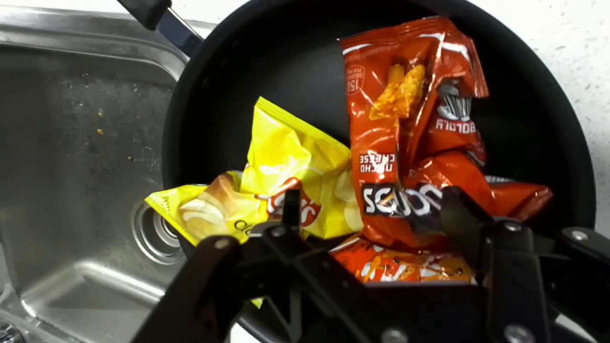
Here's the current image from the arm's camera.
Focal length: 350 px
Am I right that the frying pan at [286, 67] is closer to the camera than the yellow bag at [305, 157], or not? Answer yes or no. No.
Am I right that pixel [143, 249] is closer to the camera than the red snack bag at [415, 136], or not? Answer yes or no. No.
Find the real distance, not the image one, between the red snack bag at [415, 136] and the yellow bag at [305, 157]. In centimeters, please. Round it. 7
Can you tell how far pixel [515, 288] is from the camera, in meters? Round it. 0.09
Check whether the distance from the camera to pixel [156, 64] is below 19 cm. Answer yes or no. No.
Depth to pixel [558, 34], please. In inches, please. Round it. 8
